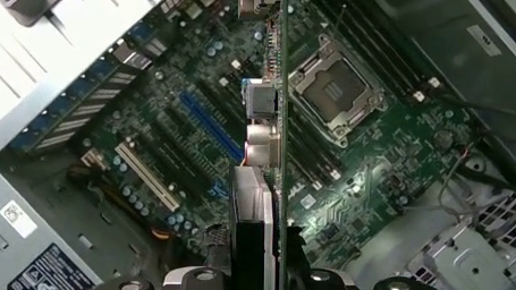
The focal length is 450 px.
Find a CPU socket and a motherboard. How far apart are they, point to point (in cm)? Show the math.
CPU socket: at (333, 86), depth ≈ 45.4 cm
Motherboard: at (371, 137), depth ≈ 45.9 cm
Difference in the image plane ≈ 6.6 cm
Depth difference = 45.9 − 45.4 = 0.5 cm
Straight-line distance = √(difference in the image plane² + depth difference²) = √(6.6² + 0.5²) = 6.6 cm
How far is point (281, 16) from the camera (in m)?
0.131
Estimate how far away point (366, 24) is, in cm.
45.3
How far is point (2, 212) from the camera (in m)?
0.309
